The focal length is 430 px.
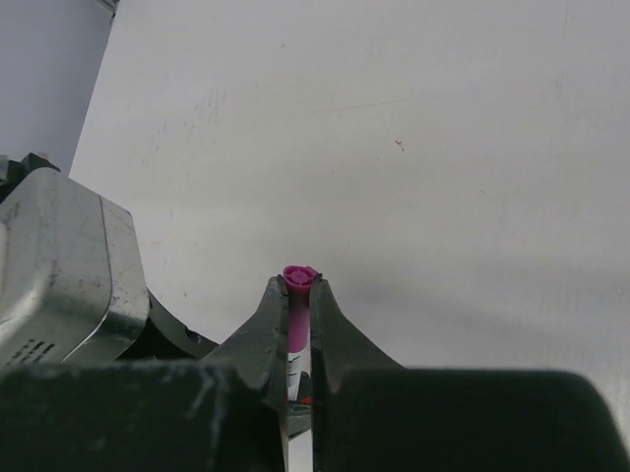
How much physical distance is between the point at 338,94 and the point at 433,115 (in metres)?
0.090

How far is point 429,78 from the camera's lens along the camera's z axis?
0.318m

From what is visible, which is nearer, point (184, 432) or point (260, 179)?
point (184, 432)

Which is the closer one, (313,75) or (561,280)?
(561,280)

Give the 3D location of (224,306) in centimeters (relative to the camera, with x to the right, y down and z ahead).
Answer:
(-7.8, 6.1, 36.5)

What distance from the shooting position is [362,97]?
0.345 metres

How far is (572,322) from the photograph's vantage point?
0.232 meters

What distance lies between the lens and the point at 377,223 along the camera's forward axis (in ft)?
1.013

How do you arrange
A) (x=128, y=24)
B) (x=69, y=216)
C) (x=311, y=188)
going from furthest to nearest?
1. (x=128, y=24)
2. (x=311, y=188)
3. (x=69, y=216)

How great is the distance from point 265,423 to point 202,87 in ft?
1.539

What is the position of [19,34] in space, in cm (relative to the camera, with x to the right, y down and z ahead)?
(-42.8, -29.1, 60.2)

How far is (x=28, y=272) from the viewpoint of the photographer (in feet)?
0.242

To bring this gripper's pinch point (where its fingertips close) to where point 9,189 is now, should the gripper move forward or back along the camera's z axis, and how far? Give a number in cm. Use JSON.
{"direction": "back", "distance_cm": 5.4}

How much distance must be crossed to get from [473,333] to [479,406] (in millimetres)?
243

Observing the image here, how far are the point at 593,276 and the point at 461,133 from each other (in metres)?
0.122

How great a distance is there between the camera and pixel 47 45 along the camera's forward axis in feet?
2.084

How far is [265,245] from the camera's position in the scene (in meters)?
0.358

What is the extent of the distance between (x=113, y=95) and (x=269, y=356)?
1.943 ft

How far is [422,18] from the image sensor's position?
0.335 metres

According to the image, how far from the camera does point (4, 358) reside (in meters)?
0.076

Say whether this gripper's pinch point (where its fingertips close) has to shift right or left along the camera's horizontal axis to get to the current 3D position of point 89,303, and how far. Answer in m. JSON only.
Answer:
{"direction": "left", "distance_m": 0.038}

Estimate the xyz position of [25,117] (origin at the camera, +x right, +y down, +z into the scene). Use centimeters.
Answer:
(-43.0, -17.6, 61.7)

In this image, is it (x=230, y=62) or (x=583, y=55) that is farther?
(x=230, y=62)

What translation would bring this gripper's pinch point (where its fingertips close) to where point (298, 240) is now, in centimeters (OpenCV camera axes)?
(-0.9, -1.6, 19.2)

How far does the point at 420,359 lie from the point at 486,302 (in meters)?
0.054

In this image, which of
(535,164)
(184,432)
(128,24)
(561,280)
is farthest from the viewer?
(128,24)

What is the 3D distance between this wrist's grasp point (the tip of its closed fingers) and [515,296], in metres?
0.159
